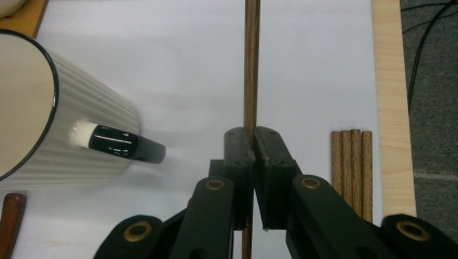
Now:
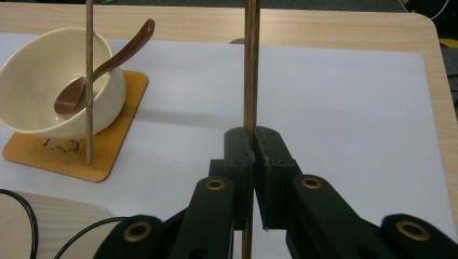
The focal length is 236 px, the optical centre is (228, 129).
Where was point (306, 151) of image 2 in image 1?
[230, 11]
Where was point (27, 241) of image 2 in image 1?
out of view
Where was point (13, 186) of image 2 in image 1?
out of view
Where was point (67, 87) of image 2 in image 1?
out of view
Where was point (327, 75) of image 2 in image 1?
out of view
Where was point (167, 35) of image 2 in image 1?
out of view
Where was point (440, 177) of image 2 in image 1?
[365, 21]
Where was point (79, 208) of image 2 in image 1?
out of view
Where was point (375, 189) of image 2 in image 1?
[299, 39]
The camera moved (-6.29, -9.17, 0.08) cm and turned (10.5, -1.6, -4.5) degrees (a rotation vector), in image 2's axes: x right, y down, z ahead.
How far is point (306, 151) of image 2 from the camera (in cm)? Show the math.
Match in image 1: (230, 11)
Lens distortion: small
Corrected for the turn = (230, 11) rotated by (-10.5, 1.6, 4.5) degrees = (243, 62)
Disparity in y = 62 − 151 = -89 px
Pixels from centre = 62 − 129 = -67 px
Depth = (focal length × move down − pixels from centre × move ahead) / disparity = (236 × (-9.17) − (-67) × 0.08) / (-89) = (-2164.12 − (-5.36)) / (-89) = -2158.76 / (-89) = 24.3 cm
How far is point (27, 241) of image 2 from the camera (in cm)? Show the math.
Match in image 1: out of view, so can't triangulate
Depth by eye ≈ 14.1 cm
